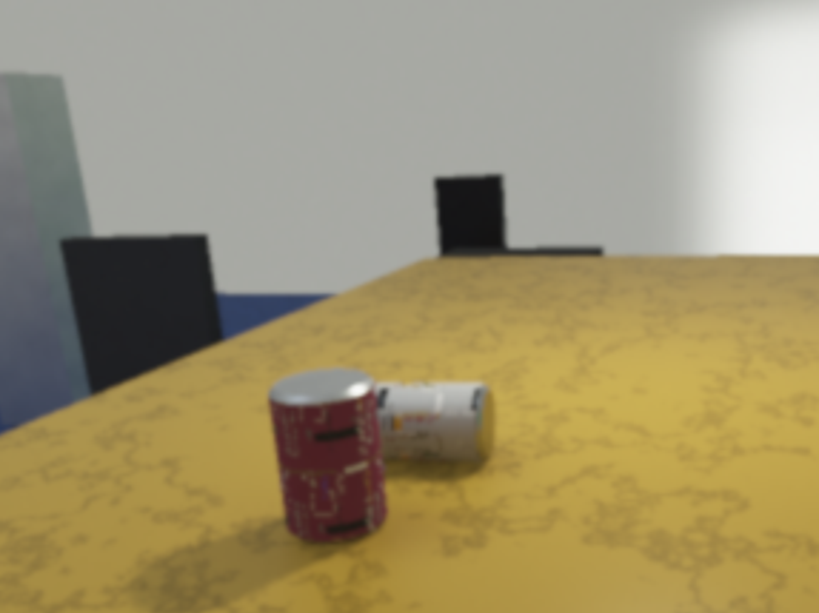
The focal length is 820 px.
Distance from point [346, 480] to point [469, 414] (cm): 14.3
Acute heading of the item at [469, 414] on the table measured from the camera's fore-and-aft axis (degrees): 72
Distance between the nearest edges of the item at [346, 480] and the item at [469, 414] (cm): 6.0
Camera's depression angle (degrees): 11
